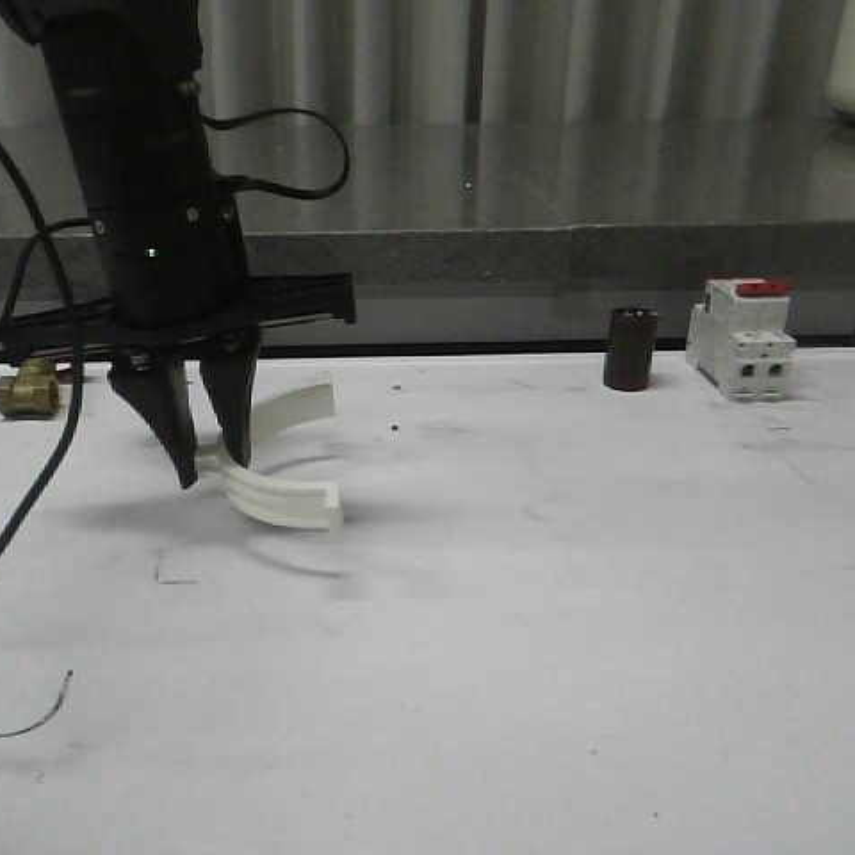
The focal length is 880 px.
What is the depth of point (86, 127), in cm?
34.9
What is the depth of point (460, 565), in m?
0.412
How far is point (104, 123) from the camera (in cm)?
34.5
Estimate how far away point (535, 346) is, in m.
0.661
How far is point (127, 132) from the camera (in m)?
0.345
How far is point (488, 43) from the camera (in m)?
1.177
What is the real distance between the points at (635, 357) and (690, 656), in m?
0.271
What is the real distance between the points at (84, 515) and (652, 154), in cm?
105.9
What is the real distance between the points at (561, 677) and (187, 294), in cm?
22.0
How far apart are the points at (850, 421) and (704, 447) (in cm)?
10.9
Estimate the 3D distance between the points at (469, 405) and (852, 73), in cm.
81.2
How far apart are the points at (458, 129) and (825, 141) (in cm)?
47.2
